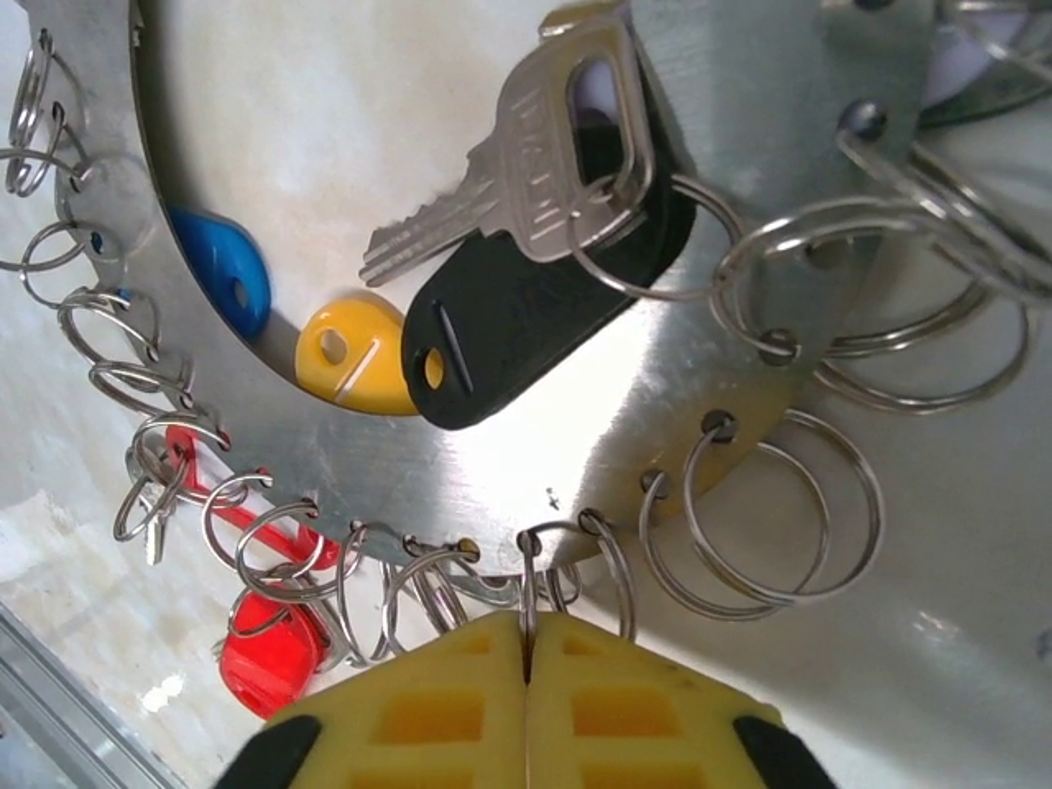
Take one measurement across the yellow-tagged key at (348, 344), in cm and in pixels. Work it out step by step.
Physical size ≈ 1.8 cm
Edge pixels: (341, 299), (359, 409)
Size in the image = sqrt((359 - 341)^2 + (409 - 299)^2) = 111 px
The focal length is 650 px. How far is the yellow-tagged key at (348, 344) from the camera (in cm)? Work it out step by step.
Depth = focal length * physical size / size in the image = 650 * 1.8 / 111 = 10.5 cm
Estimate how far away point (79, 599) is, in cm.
19.7
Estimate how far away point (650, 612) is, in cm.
9.7
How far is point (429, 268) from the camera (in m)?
0.095
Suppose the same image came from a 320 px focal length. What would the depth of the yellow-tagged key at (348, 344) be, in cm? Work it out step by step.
Depth = focal length * physical size / size in the image = 320 * 1.8 / 111 = 5.2 cm
